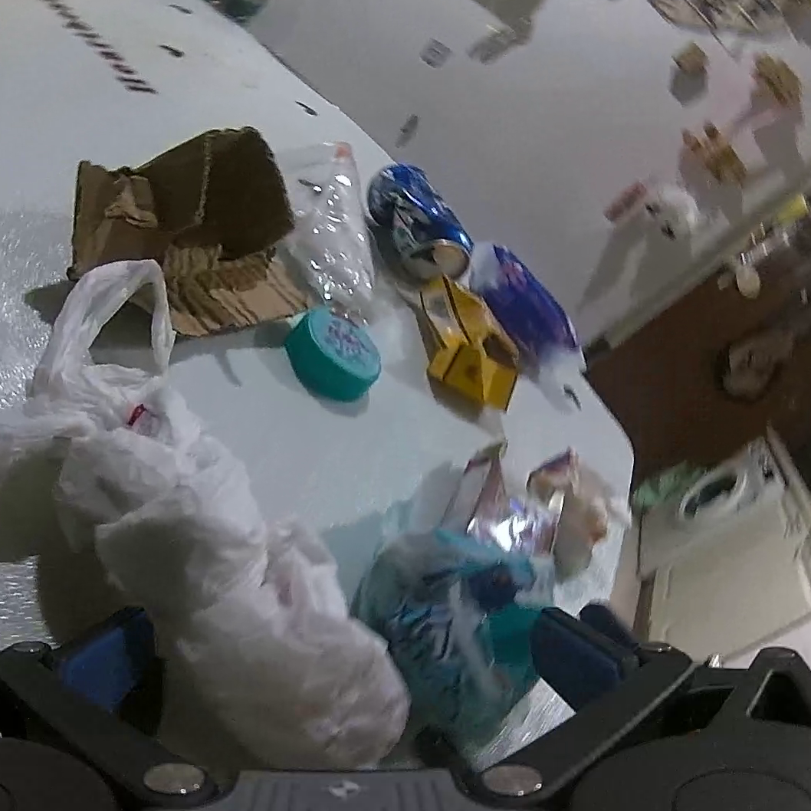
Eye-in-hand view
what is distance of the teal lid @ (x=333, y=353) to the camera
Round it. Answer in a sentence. I'd say 27 centimeters.
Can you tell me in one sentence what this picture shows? A gripper is held over a white table scattered with rubbish such as plastic bags, torn cardboard, a blue can, a teal lid and crumpled packaging.
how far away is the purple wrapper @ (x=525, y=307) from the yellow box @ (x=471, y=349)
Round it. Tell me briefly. approx 17 centimeters
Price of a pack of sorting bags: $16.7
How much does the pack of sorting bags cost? $16.7
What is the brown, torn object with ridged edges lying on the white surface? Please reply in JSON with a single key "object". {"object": "piece of cardboard"}
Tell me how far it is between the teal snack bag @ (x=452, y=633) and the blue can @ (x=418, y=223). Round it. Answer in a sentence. The distance is about 31 centimeters.
